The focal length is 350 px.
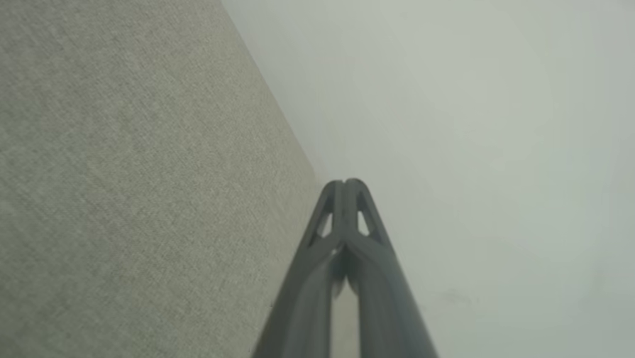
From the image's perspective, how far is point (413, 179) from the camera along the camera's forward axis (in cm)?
66.8

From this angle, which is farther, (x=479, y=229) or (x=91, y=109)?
(x=479, y=229)

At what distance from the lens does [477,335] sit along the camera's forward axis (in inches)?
38.04

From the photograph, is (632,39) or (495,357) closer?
(632,39)

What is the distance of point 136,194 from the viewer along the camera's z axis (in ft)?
0.64

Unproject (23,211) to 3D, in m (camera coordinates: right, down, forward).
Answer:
(-0.114, 0.012, 0.148)

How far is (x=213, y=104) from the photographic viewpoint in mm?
277

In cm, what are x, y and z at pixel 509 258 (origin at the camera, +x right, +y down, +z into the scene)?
(44.2, 18.5, 76.2)

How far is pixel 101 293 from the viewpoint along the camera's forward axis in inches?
6.58

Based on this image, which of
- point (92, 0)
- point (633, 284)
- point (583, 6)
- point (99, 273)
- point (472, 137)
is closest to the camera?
point (99, 273)

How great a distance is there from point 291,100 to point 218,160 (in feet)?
1.21

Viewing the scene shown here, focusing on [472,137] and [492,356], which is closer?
[472,137]

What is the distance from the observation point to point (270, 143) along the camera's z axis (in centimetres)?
34.1

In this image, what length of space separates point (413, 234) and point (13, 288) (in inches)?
27.60

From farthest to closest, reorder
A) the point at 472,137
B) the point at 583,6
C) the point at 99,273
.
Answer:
1. the point at 472,137
2. the point at 583,6
3. the point at 99,273

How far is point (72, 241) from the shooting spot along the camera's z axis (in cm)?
16.1

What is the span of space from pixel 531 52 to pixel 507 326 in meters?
0.77

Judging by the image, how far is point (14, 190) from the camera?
0.15 m

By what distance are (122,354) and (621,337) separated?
3.662ft

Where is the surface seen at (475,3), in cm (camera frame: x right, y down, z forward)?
(22.8, -25.5, 46.9)

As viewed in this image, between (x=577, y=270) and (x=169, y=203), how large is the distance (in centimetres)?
90.6

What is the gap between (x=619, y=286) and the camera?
2.381 feet

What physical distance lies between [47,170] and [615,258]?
0.96m
